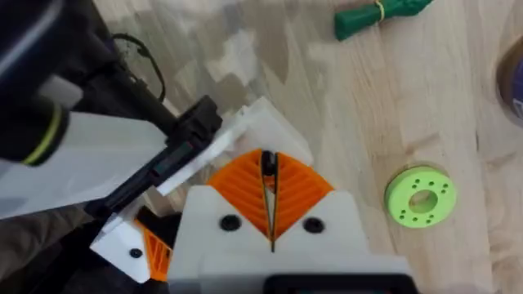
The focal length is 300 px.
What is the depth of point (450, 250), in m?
0.45
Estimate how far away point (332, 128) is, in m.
0.38
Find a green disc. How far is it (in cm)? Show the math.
Pixel: (420, 193)
Edge pixels: (387, 208), (454, 186)
Size in pixels = sqrt((454 - 387)**2 + (208 - 186)**2) = 71 px
Real size ~ 8.8 cm
Depth = focal length * real size / size in pixels = 300 * 8.8 / 71 = 37.2 cm
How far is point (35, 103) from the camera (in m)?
0.08
